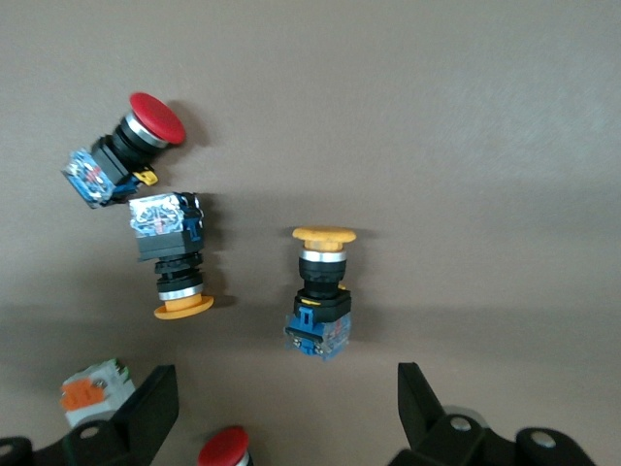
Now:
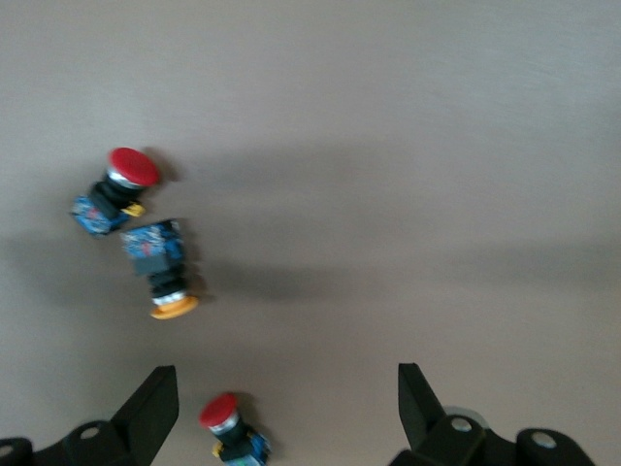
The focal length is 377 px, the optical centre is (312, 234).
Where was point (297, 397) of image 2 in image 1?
[326, 436]
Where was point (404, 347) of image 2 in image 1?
[474, 373]
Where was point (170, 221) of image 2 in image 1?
[191, 194]
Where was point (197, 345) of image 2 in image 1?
[202, 360]
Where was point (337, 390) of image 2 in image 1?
[380, 428]
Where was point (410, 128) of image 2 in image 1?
[511, 97]
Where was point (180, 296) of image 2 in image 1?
[193, 294]
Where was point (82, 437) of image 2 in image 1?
on the gripper
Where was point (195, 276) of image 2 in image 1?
[214, 269]
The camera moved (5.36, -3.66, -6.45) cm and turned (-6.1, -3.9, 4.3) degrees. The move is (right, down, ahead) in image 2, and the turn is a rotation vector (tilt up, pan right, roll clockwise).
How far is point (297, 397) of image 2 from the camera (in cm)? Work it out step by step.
Same point in image 1: (326, 436)
Lens distortion: small
With the camera's turn undone = (326, 436) rotated by (6.1, 3.9, -4.3) degrees = (364, 386)
Shift in x = 364 - 297 = 67 px
Pixels from centre = 364 - 312 = 52 px
Depth = (focal length * move right - pixels from centre * move ahead) / shift = (377 * 5.36 - 52 * (-6.45)) / 67 = (2020.72 - (-335.4)) / 67 = 2356.12 / 67 = 35.2 cm
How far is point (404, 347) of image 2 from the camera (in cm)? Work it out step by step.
Same point in image 1: (474, 373)
Lens distortion: small
With the camera's turn undone = (474, 373) rotated by (6.1, 3.9, -4.3) degrees = (508, 319)
Shift in x = 508 - 404 = 104 px
Pixels from centre = 508 - 312 = 196 px
Depth = (focal length * move right - pixels from centre * move ahead) / shift = (377 * 5.36 - 196 * (-6.45)) / 104 = (2020.72 - (-1264.2)) / 104 = 3284.92 / 104 = 31.6 cm
